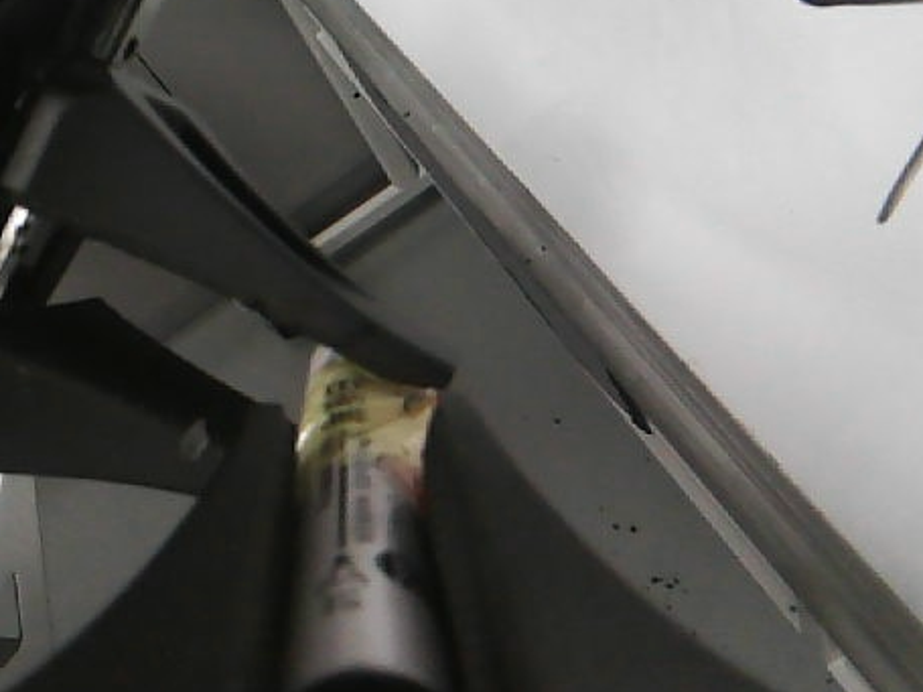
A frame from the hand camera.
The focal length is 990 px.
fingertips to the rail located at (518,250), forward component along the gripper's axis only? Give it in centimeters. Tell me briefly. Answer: Approximately 19.9 centimetres.
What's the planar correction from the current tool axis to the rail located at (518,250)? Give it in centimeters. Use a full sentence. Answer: Move the gripper 5.3 centimetres to the right and 5.6 centimetres down.
